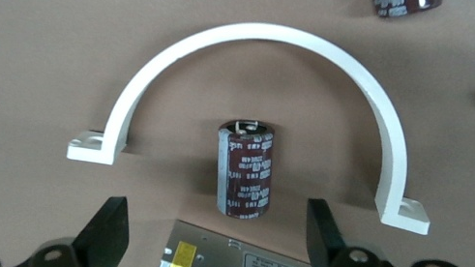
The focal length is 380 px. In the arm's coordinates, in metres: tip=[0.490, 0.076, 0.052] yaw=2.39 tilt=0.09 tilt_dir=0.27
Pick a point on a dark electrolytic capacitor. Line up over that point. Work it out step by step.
Dark electrolytic capacitor: at (247, 169)
Spot straight below the gripper: (223, 190)
Error right in the image ≈ 0.012 m
Error up in the image ≈ 0.013 m
Image right, in the arm's axes = (cos(yaw), sin(yaw)) = (cos(2.39), sin(2.39)) = (-0.731, 0.683)
Image up, in the arm's axes = (-sin(yaw), cos(yaw)) = (-0.683, -0.731)
Move = error right × image right + error up × image up = 0.012 × (-0.731, 0.683) + 0.013 × (-0.683, -0.731) = (-0.018, -0.001) m
New position = tip + move = (0.490, 0.076) + (-0.018, -0.001) = (0.472, 0.075) m
Length of the move = √((-0.018)² + (-0.001)²) = 0.018 m
Lined up before the move (within 0.02 m)? 0.018 < 0.02, so yes
